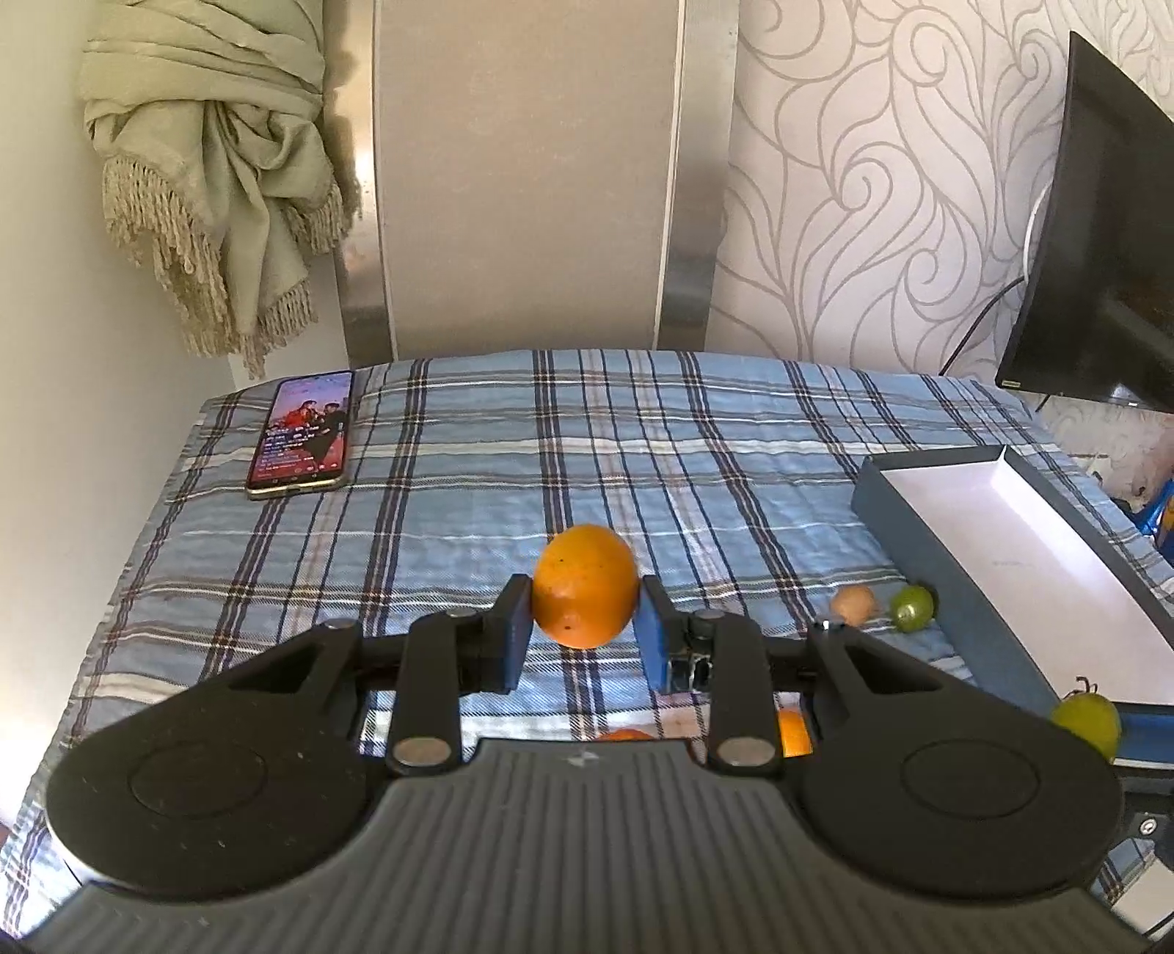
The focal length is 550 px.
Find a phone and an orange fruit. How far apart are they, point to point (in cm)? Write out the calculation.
Phone: at (299, 452), depth ≈ 36.9 cm
Orange fruit: at (585, 574), depth ≈ 13.7 cm
Difference in the image plane ≈ 21.5 cm
Depth difference = 36.9 − 13.7 = 23.2 cm
Straight-line distance = √(difference in the image plane² + depth difference²) = √(21.5² + 23.2²) = 31.6 cm
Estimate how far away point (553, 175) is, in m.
0.474
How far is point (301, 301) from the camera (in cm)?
44.4
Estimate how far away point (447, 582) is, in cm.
29.1
